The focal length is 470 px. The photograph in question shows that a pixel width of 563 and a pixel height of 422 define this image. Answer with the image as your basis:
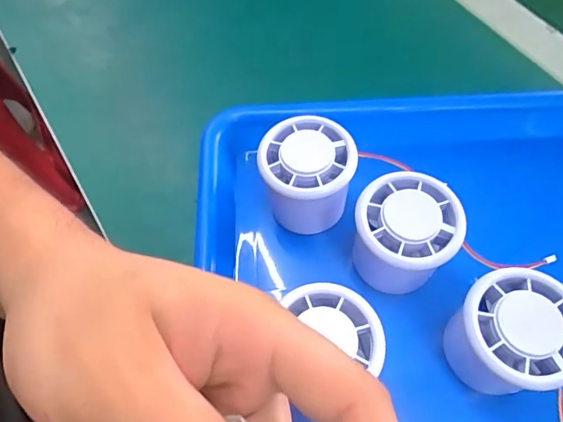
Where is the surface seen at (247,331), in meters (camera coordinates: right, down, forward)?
(-0.010, 0.036, 0.140)

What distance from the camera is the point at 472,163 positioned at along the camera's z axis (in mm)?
328

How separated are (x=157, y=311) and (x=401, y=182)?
165 millimetres

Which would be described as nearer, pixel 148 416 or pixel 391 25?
pixel 148 416

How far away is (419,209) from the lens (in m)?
0.250

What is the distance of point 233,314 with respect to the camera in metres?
0.143

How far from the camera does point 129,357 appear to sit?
0.130 m

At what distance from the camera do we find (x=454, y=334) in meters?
0.265

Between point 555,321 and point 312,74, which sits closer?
point 555,321

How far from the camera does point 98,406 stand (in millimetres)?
127

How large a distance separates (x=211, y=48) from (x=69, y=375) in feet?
1.176

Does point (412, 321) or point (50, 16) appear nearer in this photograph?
point (412, 321)

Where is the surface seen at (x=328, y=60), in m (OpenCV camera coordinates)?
(0.045, -0.143, 0.447)

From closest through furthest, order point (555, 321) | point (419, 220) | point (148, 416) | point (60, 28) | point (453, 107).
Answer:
1. point (148, 416)
2. point (555, 321)
3. point (419, 220)
4. point (453, 107)
5. point (60, 28)

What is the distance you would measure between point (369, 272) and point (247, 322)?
0.163 meters

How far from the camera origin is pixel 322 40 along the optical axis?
0.442 metres

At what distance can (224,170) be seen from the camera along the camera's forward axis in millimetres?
323

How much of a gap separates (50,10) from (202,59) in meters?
0.146

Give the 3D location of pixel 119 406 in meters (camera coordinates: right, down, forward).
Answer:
(-0.043, 0.052, 0.126)

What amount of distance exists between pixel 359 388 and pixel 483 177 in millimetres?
241

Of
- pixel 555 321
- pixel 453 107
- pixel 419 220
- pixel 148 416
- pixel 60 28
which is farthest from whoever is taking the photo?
pixel 60 28

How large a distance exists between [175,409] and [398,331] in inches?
7.30

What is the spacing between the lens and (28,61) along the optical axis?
0.410 meters
